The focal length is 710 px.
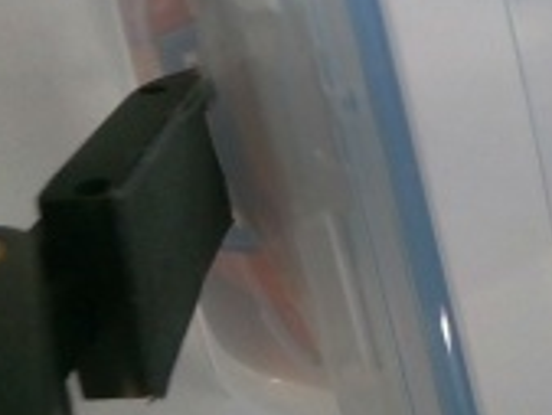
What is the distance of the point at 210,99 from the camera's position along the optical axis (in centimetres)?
9.6

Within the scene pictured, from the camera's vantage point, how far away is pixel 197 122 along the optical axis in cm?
9.3

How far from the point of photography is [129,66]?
5.42 inches

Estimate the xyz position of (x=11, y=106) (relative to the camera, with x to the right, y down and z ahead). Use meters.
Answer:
(-0.044, -0.017, 0.126)

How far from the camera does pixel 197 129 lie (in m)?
0.093

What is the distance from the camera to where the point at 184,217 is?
8.9 cm

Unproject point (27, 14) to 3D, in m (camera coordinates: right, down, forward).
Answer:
(-0.043, -0.034, 0.128)

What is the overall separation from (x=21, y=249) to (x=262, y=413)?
0.083 meters

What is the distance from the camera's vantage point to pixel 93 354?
0.265ft

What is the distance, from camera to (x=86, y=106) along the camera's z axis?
0.436 feet

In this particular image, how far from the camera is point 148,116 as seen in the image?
0.089 metres

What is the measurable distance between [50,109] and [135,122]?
0.047 m

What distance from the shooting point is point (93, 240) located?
2.98 inches

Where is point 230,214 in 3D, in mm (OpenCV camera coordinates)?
(-6, 1, 103)

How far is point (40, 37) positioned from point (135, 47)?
16 mm
